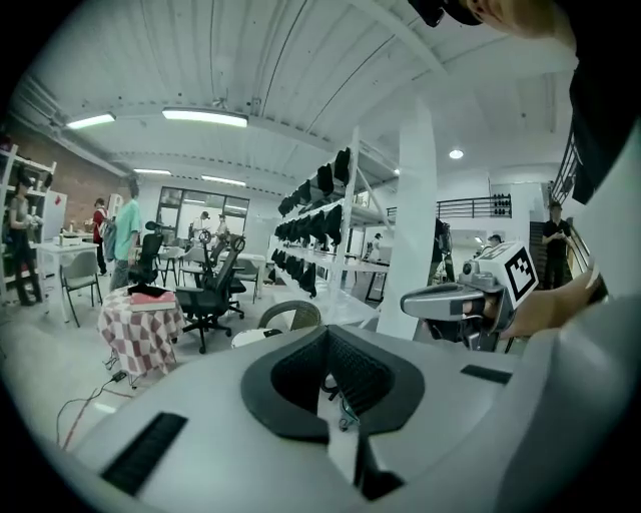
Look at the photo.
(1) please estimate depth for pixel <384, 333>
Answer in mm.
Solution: 1051 mm
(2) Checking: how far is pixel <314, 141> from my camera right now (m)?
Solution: 2.116 m
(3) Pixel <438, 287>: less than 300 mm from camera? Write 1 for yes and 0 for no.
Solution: 1
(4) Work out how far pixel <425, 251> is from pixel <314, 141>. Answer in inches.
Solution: 90.3 in
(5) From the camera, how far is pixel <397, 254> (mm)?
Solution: 1076 mm
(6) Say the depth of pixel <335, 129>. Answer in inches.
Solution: 75.3 in
